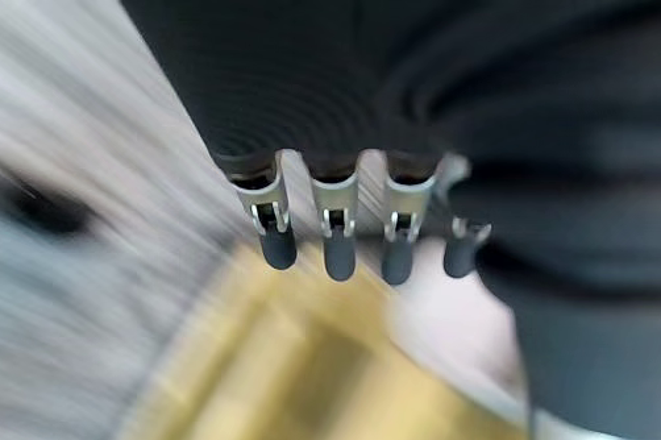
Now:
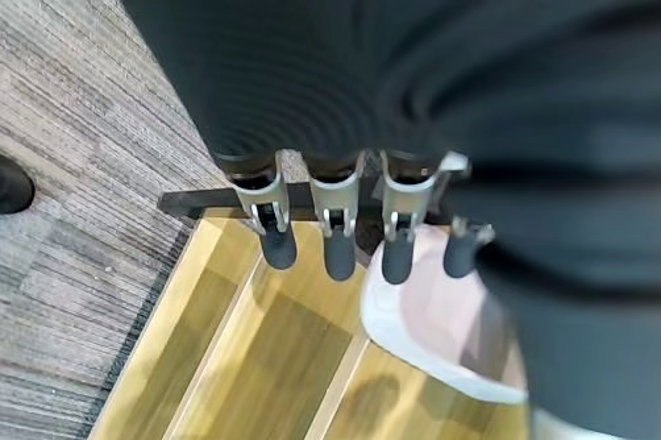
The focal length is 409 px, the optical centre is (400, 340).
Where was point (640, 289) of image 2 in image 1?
on the gripper
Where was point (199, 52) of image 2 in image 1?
on the gripper
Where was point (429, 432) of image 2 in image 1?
out of view
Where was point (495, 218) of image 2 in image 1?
on the gripper
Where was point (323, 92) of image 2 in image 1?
on the gripper
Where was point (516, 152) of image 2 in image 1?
on the gripper
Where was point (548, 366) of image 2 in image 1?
on the gripper
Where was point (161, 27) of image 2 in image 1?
on the gripper
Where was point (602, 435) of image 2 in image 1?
on the gripper
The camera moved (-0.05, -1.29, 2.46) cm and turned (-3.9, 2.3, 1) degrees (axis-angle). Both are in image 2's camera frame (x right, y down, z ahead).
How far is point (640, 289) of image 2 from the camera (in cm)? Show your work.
Same point in image 1: it moves with the camera, so can't triangulate
Estimated depth ≈ 5.0 cm
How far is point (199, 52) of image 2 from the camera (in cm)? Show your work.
Same point in image 1: it moves with the camera, so can't triangulate
Estimated depth ≈ 5.7 cm
